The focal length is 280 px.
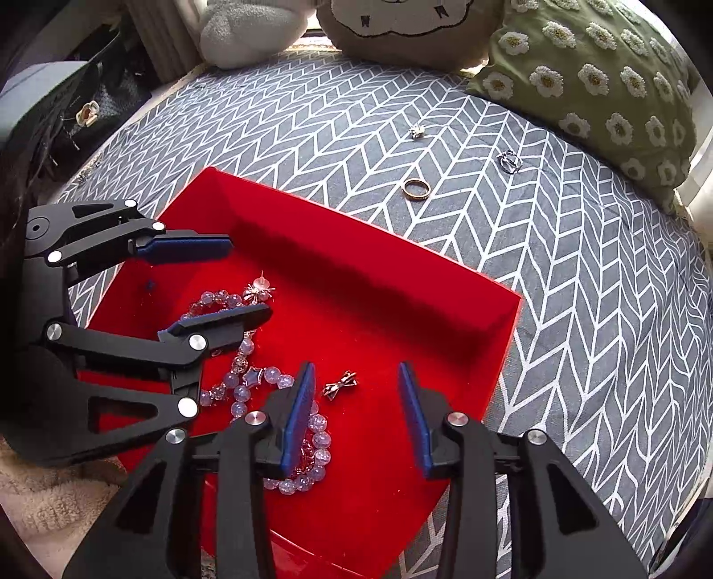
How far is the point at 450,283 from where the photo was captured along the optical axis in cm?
12.8

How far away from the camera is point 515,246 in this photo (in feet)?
0.583

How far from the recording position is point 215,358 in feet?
0.508

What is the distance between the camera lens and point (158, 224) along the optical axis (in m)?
0.116

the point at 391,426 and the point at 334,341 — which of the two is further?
the point at 334,341

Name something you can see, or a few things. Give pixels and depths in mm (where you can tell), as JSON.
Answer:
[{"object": "small silver charm", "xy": [418, 130], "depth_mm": 236}, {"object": "dark bag", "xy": [76, 116]}, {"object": "silver ring", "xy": [509, 161]}, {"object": "green daisy cushion", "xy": [593, 85]}, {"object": "red tray", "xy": [504, 330], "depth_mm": 112}, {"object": "gold ring", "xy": [417, 188]}]

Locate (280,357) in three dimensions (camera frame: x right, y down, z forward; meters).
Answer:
(-0.043, 0.036, 0.155)

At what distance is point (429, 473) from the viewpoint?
0.063m

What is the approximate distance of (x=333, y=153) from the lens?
228mm

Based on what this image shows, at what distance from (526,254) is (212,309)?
22.8 centimetres

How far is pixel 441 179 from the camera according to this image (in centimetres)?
20.7

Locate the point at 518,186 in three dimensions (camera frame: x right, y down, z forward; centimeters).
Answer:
(15.0, -10.0, 20.3)

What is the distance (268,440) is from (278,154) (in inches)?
9.80

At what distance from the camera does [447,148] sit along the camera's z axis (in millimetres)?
225

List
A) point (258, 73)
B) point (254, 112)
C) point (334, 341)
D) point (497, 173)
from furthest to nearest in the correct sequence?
point (258, 73)
point (254, 112)
point (497, 173)
point (334, 341)

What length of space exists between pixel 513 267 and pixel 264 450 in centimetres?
18.6

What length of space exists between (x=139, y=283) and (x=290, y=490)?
0.504ft

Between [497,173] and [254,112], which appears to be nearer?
[497,173]
